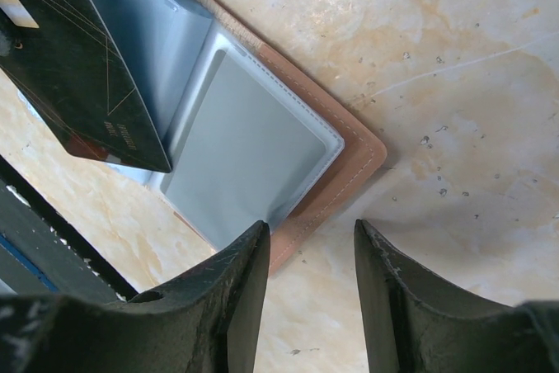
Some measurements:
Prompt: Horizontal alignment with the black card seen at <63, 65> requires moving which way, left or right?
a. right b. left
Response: b

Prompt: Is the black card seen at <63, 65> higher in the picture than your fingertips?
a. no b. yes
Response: b

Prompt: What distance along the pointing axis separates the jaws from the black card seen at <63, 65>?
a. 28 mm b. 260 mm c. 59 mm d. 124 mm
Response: a

